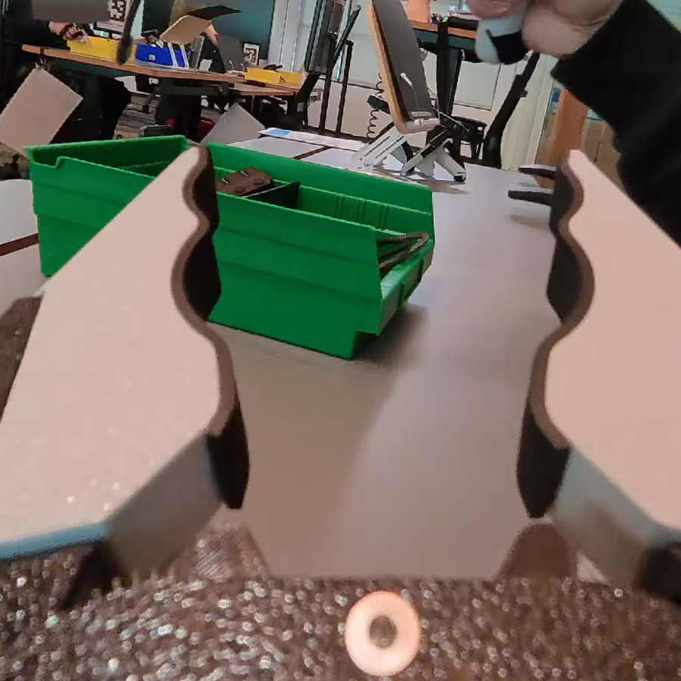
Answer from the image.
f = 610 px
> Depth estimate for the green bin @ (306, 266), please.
about 42.2cm
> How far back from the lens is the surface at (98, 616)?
about 5.9cm
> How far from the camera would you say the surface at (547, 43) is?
about 35.7cm
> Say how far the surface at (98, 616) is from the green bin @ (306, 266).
about 37.2cm
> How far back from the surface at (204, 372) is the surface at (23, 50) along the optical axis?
about 300.7cm
